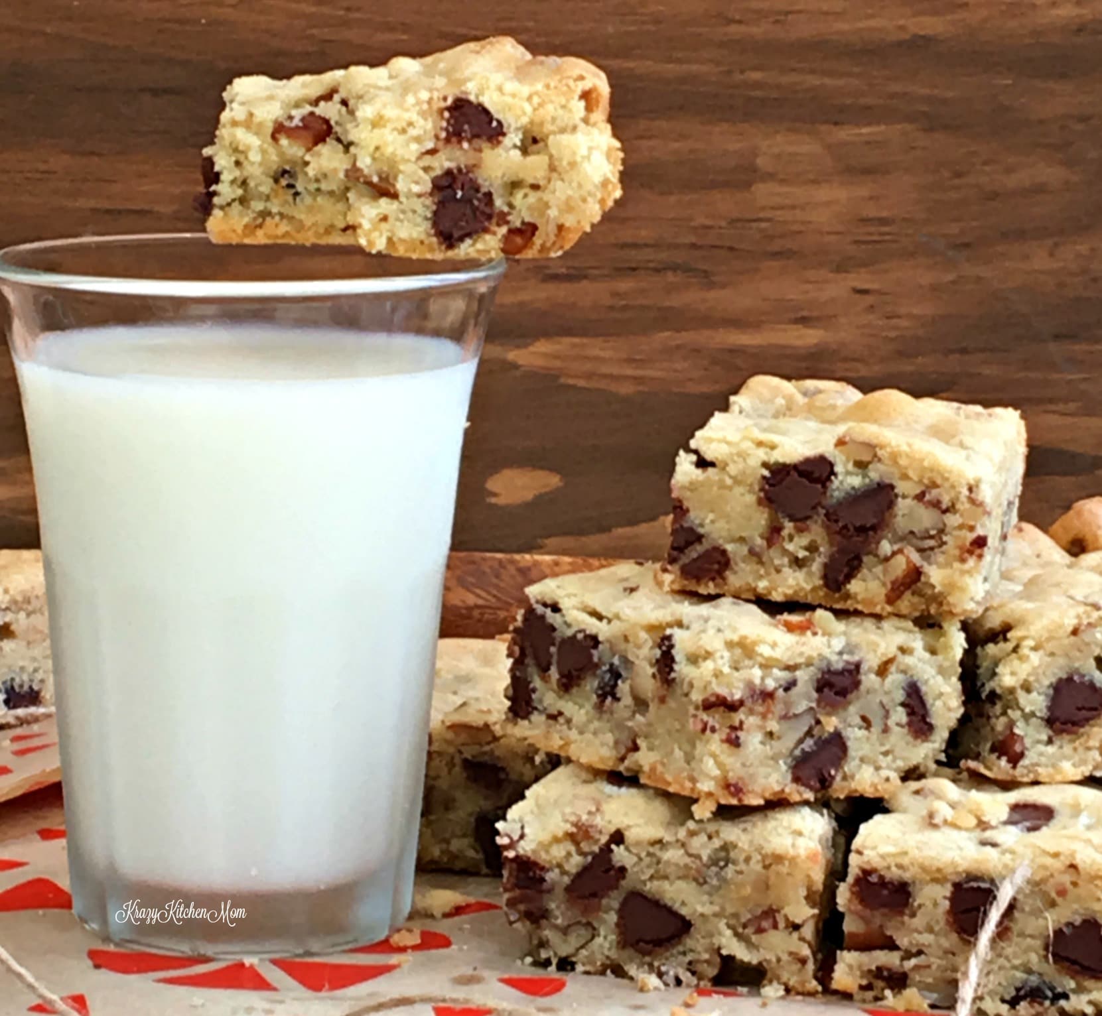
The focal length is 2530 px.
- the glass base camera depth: 38 centimetres.
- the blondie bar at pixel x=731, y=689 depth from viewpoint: 38 centimetres.
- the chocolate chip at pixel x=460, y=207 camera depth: 37 centimetres.
